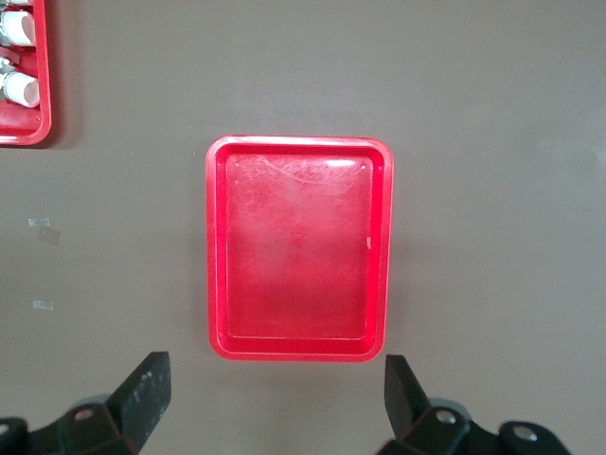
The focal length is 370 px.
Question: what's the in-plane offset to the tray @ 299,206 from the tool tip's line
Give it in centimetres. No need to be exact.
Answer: 1 cm to the right and 5 cm up.

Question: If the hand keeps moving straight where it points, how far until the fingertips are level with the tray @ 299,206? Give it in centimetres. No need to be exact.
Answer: 40 cm.

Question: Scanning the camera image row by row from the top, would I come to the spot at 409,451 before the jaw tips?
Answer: No.

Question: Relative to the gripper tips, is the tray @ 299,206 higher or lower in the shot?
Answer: Higher.

